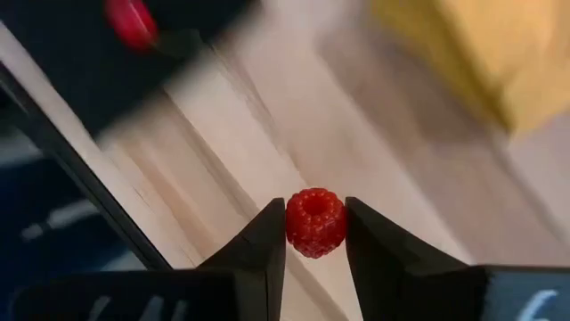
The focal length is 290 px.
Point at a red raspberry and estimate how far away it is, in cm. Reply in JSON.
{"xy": [315, 208], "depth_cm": 10.1}
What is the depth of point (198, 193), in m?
0.199
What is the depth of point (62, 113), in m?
0.207
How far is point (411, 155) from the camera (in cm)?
16.0
